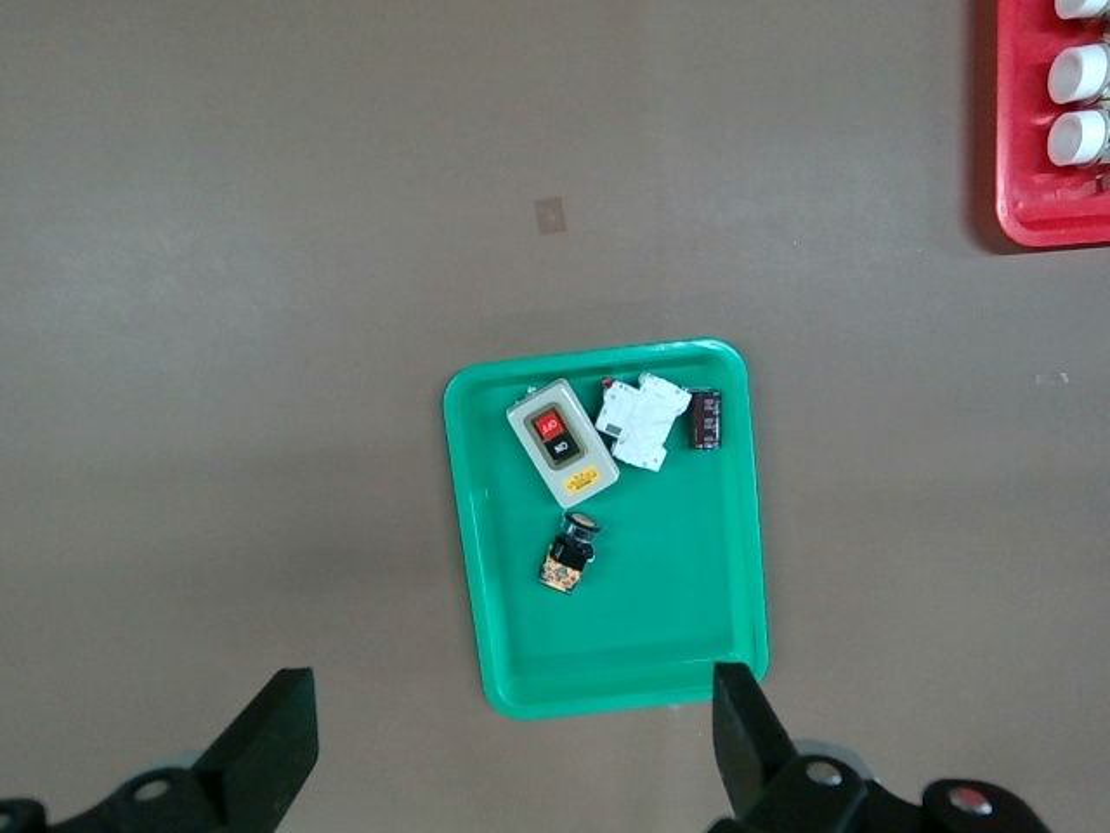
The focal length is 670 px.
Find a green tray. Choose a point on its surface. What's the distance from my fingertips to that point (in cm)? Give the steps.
Where the fingertips would meet: at (518, 678), depth ≈ 16.4 cm
Green tray: at (668, 599), depth ≈ 63.2 cm
Ahead = object depth - fingertip depth = 63.2 - 16.4 = 46.8 cm
Right of the fingertips ≈ 11.2 cm
Down from the fingertips ≈ 10.3 cm
Total distance = √(ahead² + right² + down²) = √(46.8² + 11.2² + 10.3²) = 49.2 cm
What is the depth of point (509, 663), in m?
0.636
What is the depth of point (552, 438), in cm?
55.8
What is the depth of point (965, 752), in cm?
65.7
